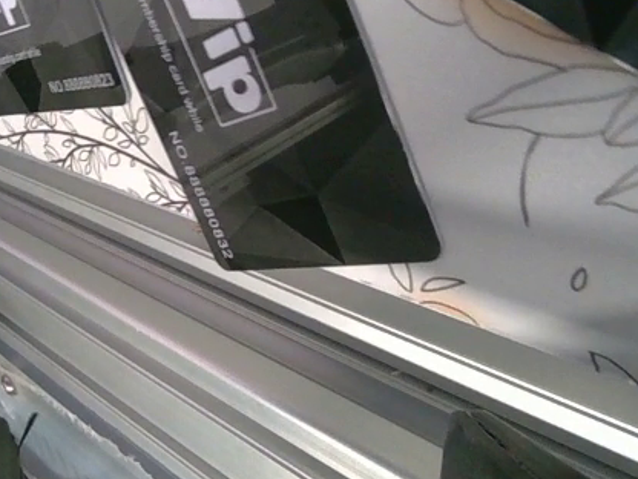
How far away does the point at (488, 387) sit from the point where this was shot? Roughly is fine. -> 10 cm
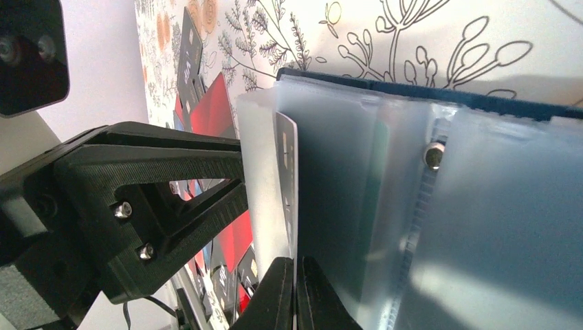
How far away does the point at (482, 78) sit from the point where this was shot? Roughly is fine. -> 6 cm
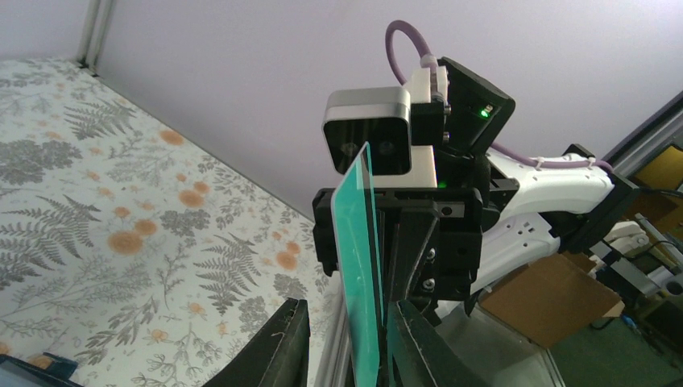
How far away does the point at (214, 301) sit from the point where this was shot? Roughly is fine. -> 48 cm
